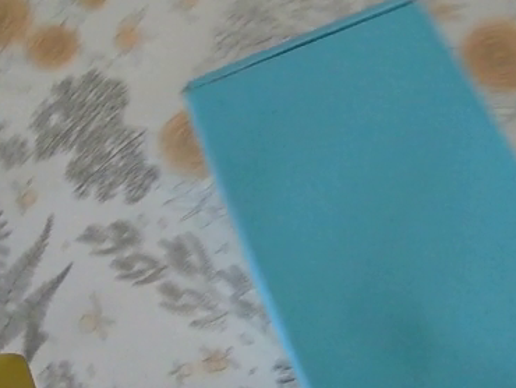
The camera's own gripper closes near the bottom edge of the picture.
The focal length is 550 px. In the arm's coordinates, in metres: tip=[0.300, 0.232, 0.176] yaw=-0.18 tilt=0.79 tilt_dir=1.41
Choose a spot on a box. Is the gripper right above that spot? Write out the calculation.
Box: at (435, 306)
Spot straight below the gripper: (309, 374)
Offset right in the image: about 0.054 m
Offset up in the image: about 0.026 m
Image right, in the arm's axes = (cos(yaw), sin(yaw)) = (cos(-0.18), sin(-0.18)) = (0.984, -0.179)
Image up, in the arm's axes = (-sin(yaw), cos(yaw)) = (0.179, 0.984)
Move = offset right * image right + offset up * image up = 0.054 * (0.984, -0.179) + 0.026 * (0.179, 0.984) = (0.058, 0.016) m
Goal = tip + move = (0.300, 0.232) + (0.058, 0.016) = (0.358, 0.248) m
Distance to move = sqrt(0.058^2 + 0.016^2) = 0.060 m
Lined up (within 0.02 m)? 0.060 >= 0.02, so no
